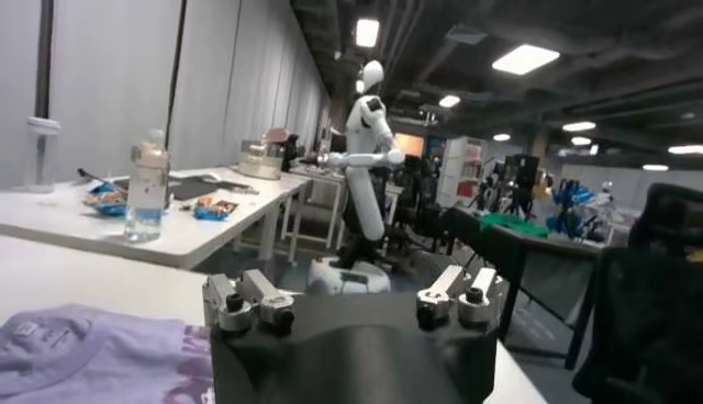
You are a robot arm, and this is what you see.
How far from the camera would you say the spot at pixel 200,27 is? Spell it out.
Three hundred twenty-eight centimetres.
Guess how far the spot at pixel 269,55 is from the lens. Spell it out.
Five hundred forty-eight centimetres.
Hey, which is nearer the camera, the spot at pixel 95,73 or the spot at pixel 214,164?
The spot at pixel 95,73.
